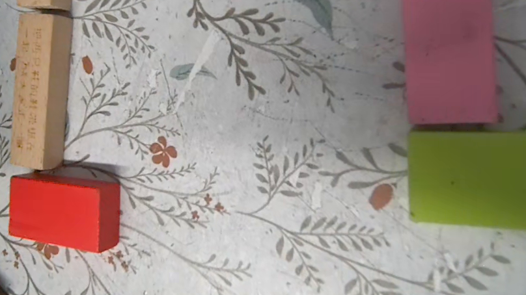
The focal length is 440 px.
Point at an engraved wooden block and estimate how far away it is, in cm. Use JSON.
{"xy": [45, 31], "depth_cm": 22.5}
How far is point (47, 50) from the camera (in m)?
0.225
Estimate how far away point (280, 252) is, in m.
0.189
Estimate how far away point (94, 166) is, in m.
0.229
